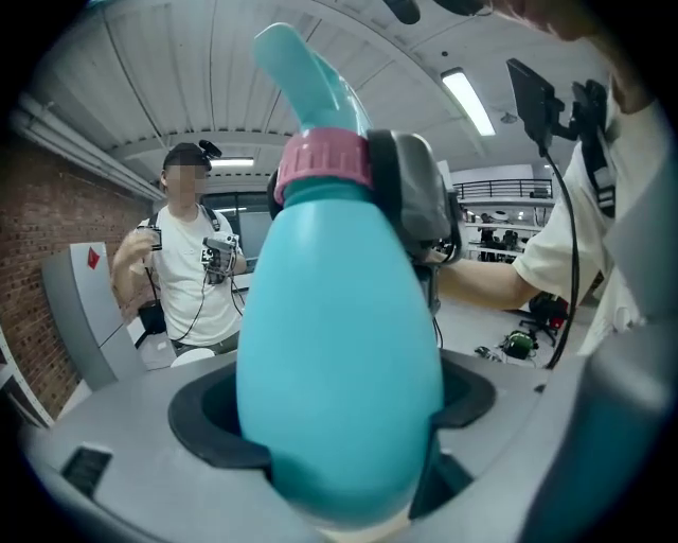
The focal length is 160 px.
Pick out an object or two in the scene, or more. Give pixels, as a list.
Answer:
- teal spray bottle [340,340]
- pink collar [324,159]

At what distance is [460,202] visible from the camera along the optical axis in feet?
8.408
